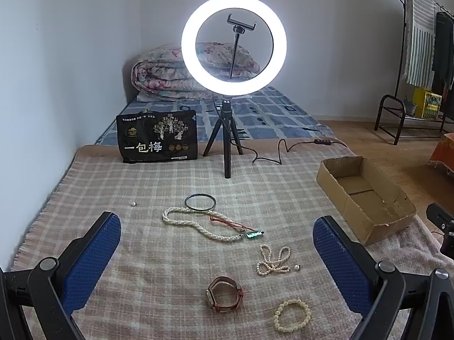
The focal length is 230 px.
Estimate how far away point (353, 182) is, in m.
0.570
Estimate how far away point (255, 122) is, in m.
1.040
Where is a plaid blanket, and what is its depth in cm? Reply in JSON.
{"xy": [147, 316], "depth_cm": 27.5}
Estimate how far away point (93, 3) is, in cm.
69.6
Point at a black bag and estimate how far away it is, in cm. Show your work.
Position in the image: (147, 137)
Edges: (118, 138), (196, 134)
Span in the image = √((196 - 118)² + (138 - 134)²) = 78 px
True span ≈ 23.2 cm
Depth = focal length × true span / span in the image = 230 × 23.2 / 78 = 68.4 cm
